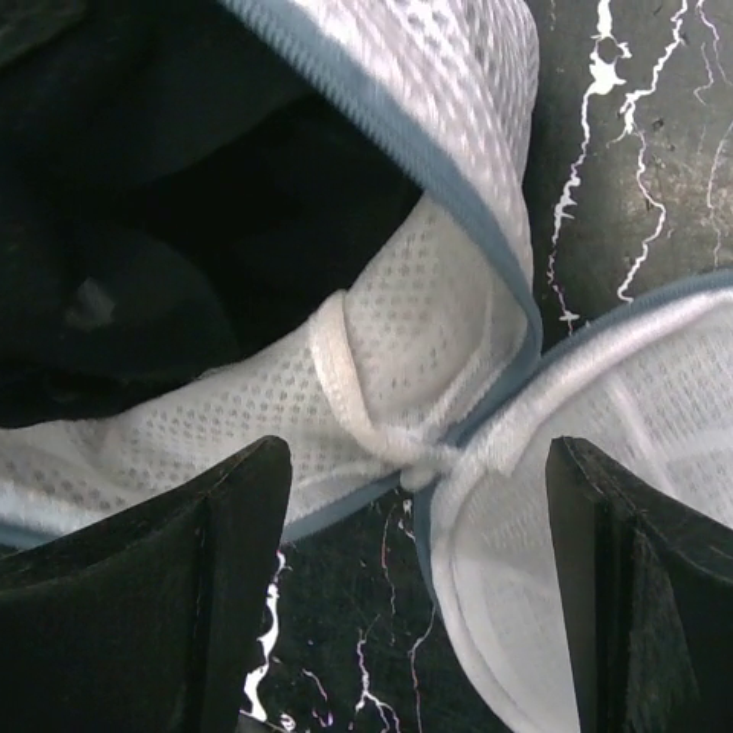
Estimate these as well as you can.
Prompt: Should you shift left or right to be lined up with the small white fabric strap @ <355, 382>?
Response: left

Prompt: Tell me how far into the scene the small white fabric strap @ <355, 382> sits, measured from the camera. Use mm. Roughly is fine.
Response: 156 millimetres

